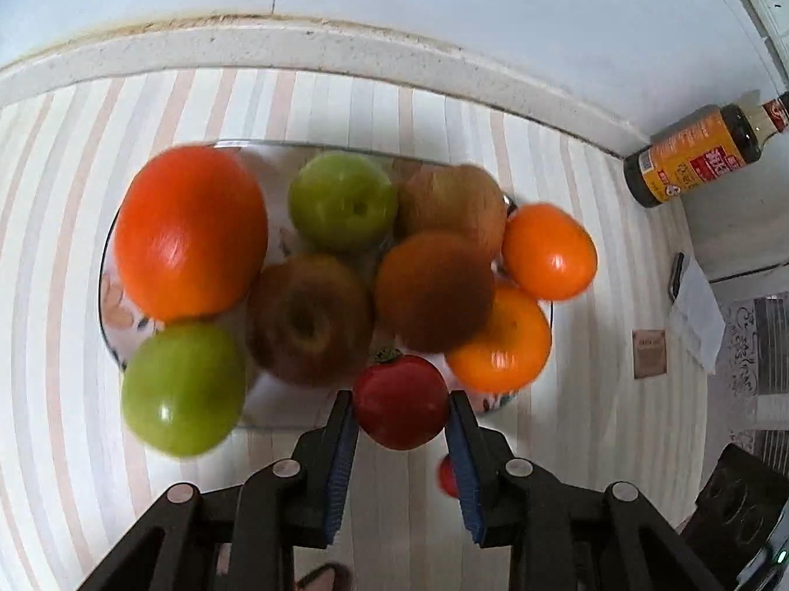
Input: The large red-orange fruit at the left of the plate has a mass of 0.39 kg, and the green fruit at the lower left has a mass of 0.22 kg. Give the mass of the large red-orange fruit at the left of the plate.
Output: The large red-orange fruit has a mass of 0.39 kg.
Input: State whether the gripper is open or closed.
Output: Closed around a red tomato
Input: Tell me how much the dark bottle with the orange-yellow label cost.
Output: I can't tell what the bottle cost from the photo.
Input: Teleop here, how wide is the red tomato at (400, 402) so I can set the jaws?
Output: It measures about 0.030m.
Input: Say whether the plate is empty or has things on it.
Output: The plate has several pieces of fruit on it.
